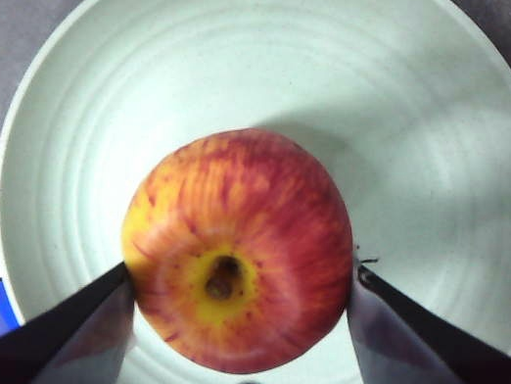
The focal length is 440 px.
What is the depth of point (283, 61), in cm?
16.7
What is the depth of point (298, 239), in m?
0.11
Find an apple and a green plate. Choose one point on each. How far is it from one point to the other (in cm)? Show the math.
Apple: at (240, 248), depth: about 10.9 cm
Green plate: at (411, 129), depth: about 16.3 cm
Gap in the image plane: about 7.3 cm
Depth gap = 16.3 - 10.9 = 5.4 cm
Total distance = sqrt(gap in the image plane^2 + depth gap^2) = sqrt(7.3^2 + 5.4^2) = 9.1 cm
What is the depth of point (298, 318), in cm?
11.1
